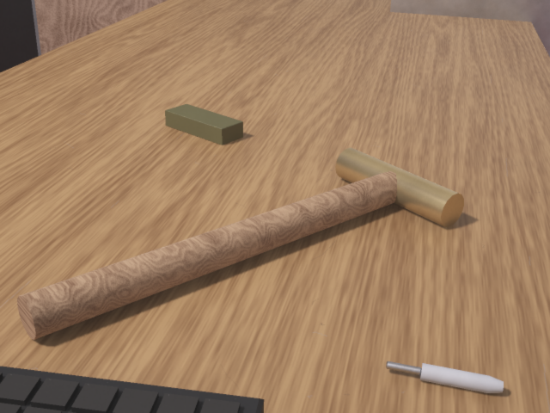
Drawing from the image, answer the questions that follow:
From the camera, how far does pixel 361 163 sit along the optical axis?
547 millimetres

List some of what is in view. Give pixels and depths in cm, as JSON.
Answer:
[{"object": "plug", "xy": [451, 377], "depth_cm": 34.2}]

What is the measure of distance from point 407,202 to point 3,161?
0.345m

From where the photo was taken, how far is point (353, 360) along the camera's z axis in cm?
36.3

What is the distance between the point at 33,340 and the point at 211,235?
12.2 cm

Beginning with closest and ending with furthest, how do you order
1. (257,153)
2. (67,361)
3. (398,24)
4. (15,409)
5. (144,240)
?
1. (15,409)
2. (67,361)
3. (144,240)
4. (257,153)
5. (398,24)

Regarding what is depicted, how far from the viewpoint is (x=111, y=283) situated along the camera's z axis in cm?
38.3

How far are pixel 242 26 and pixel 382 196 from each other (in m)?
0.693

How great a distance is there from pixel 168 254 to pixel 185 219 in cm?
9.6

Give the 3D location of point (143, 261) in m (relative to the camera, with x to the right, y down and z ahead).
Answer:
(-0.077, 0.032, 0.398)

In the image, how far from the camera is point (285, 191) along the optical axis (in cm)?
55.1

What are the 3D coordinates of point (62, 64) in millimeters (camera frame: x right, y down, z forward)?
(-274, -182, 877)

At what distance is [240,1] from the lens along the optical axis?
1.336 metres

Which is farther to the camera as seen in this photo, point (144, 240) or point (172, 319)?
point (144, 240)

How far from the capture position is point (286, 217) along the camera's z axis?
45.8cm

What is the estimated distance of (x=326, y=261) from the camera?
17.83 inches

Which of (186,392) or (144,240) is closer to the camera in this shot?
(186,392)

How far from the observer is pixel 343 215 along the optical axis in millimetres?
488
